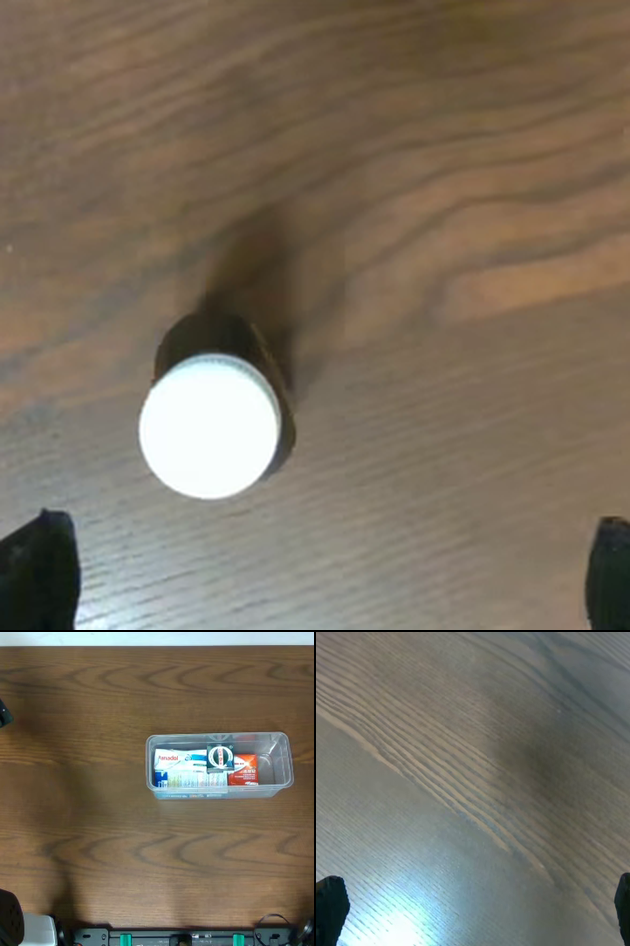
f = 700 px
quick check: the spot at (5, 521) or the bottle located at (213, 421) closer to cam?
the bottle located at (213, 421)

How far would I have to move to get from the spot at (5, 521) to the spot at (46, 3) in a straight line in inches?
7.6 in

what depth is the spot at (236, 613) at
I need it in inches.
10.3 in

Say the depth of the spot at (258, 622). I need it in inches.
10.3 in

